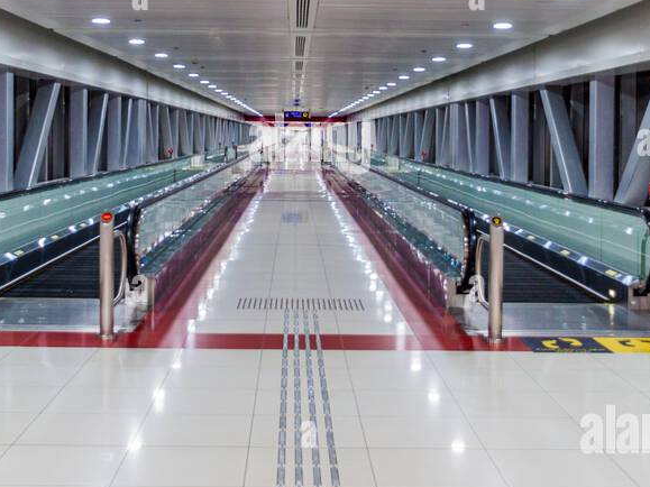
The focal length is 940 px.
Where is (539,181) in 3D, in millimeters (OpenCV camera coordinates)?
(4752, -1395, 20897)

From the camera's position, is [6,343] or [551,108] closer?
[6,343]

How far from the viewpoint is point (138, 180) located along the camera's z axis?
18899mm

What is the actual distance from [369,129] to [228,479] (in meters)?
50.4

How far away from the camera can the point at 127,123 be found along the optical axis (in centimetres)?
2596

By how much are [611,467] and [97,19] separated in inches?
399

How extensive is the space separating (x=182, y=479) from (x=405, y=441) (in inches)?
53.3

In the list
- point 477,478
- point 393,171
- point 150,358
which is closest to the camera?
point 477,478

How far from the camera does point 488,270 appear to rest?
9.05m

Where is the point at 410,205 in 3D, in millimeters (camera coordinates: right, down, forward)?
(1331, -597, 14739)

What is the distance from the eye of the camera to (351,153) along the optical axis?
46.5 meters

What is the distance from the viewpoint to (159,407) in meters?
6.00

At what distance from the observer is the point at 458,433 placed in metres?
5.58

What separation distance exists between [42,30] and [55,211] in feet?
10.7

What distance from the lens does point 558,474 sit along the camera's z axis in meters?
4.93

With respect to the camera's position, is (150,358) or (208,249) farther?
(208,249)

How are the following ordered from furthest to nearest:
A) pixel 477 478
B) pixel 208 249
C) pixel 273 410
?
pixel 208 249, pixel 273 410, pixel 477 478

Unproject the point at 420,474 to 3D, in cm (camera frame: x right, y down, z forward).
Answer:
(49, 118, 488)

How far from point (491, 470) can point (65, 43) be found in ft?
43.3

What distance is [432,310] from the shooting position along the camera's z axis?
31.7 feet

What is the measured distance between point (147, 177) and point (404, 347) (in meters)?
12.7

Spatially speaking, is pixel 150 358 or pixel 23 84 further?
pixel 23 84

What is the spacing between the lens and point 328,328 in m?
8.62
